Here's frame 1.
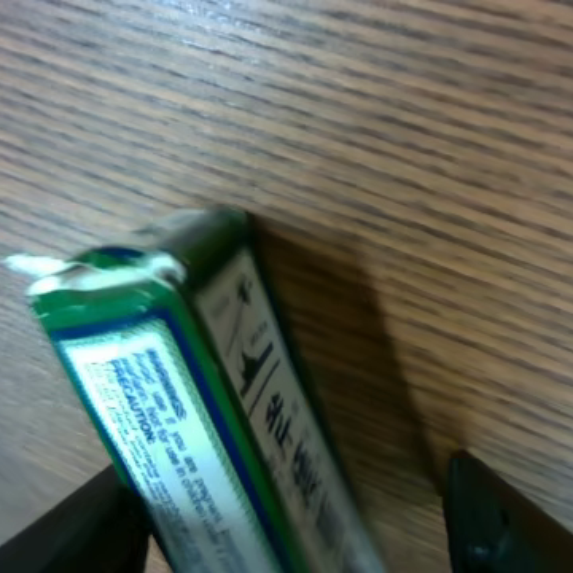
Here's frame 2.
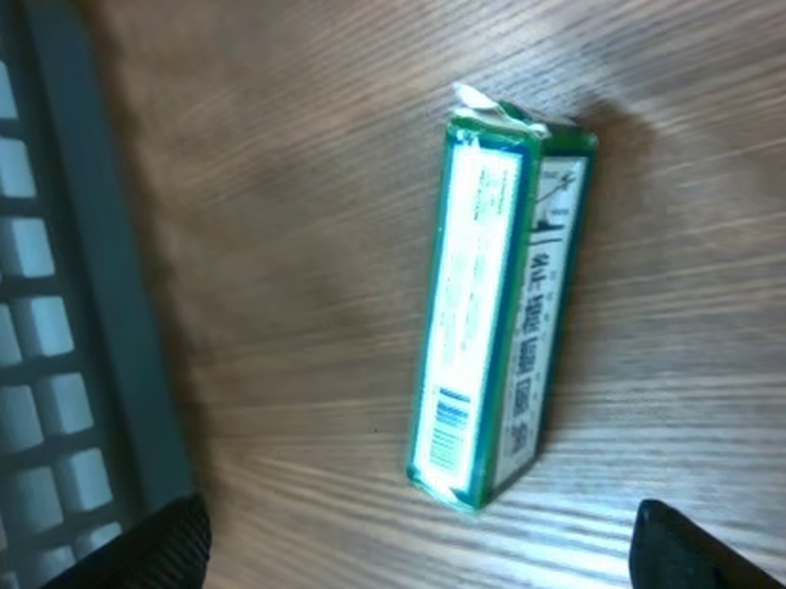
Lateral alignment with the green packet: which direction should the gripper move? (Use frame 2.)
right
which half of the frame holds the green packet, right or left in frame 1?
left
